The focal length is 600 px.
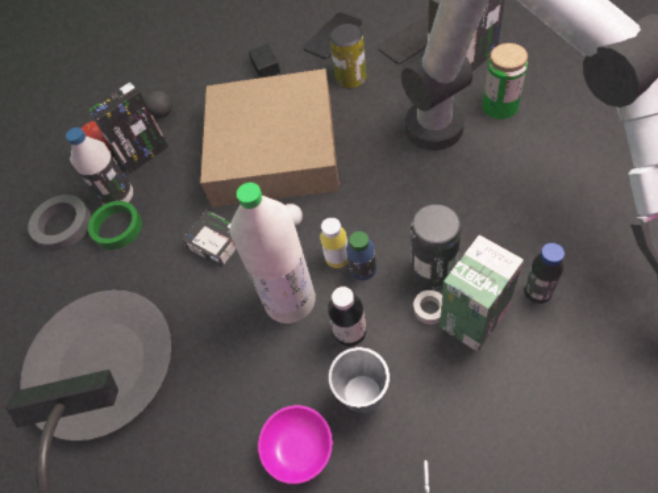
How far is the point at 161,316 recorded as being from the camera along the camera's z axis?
1.008 meters

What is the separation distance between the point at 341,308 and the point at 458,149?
448mm

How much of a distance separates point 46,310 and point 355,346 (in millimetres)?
555

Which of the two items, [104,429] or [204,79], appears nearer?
[104,429]

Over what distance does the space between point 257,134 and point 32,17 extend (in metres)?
0.854

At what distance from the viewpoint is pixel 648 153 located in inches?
30.47

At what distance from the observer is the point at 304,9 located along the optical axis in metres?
1.412

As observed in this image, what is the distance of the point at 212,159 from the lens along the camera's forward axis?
1099 millimetres

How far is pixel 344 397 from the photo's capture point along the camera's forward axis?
35.95 inches

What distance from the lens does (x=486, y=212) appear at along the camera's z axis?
106.8cm

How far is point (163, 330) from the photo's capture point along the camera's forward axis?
997 mm

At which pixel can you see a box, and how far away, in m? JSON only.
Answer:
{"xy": [211, 238], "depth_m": 1.074}

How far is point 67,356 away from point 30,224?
0.966 feet

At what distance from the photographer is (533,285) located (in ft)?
3.071

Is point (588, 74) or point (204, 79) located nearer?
point (588, 74)

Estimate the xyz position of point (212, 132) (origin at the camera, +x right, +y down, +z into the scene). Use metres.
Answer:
(-0.223, -0.219, 1.135)

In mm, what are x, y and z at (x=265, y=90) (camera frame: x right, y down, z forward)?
(-127, -311, 1177)
